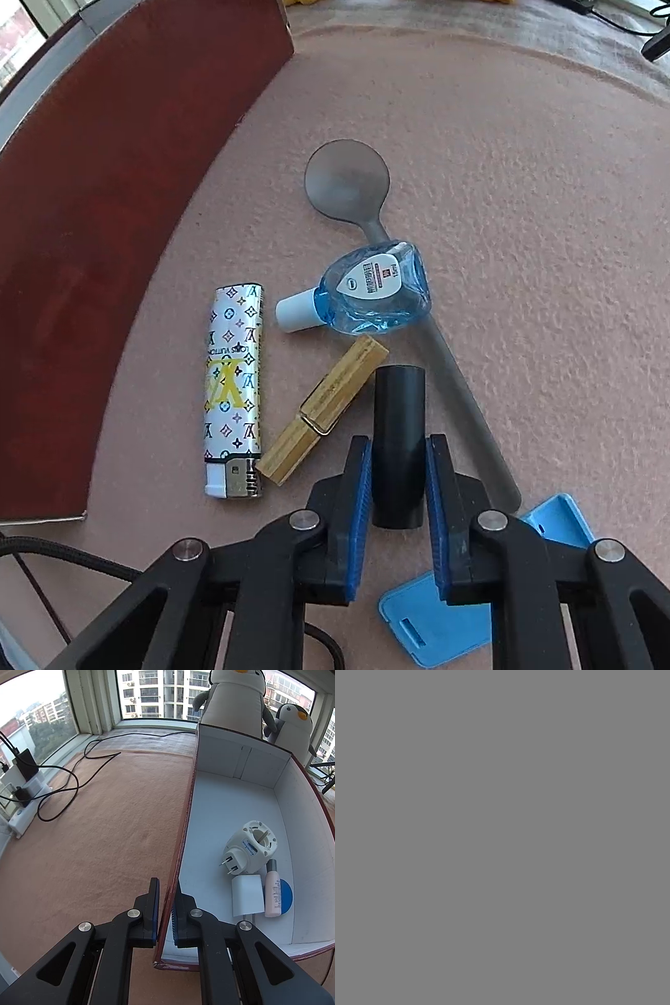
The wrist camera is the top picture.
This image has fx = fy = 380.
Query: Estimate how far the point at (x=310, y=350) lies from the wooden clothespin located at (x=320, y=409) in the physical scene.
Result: Approximately 1.1 inches.
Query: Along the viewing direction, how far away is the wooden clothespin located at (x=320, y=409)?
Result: Approximately 5.0 inches.
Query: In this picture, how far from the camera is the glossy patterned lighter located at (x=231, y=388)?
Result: Approximately 5.4 inches.
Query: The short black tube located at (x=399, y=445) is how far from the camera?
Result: Approximately 4.3 inches.
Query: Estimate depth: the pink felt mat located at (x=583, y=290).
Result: Approximately 5.0 inches.
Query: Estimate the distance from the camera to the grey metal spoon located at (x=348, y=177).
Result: Approximately 6.0 inches.
